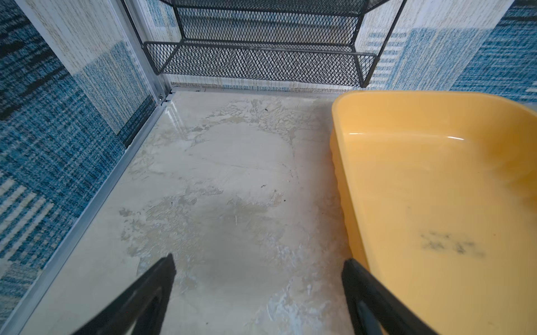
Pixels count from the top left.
The side offset from the fingertips to the yellow tray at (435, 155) works out to 26.2 cm right.
The gripper's remaining advance to be level with the yellow tray is 19.3 cm.
